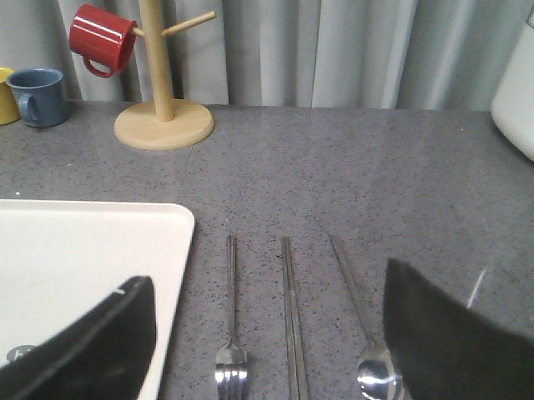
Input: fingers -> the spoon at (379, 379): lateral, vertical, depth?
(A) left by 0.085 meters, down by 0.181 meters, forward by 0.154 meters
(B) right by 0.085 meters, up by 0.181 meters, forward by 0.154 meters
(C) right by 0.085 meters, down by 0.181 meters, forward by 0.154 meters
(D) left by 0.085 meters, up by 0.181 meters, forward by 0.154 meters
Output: C
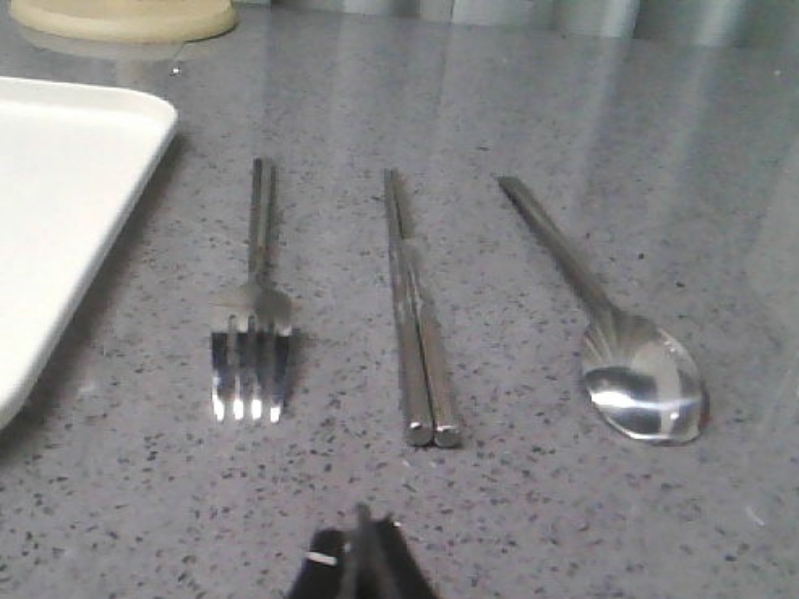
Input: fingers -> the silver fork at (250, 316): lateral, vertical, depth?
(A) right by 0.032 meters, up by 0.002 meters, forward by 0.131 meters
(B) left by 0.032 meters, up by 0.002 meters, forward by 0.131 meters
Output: B
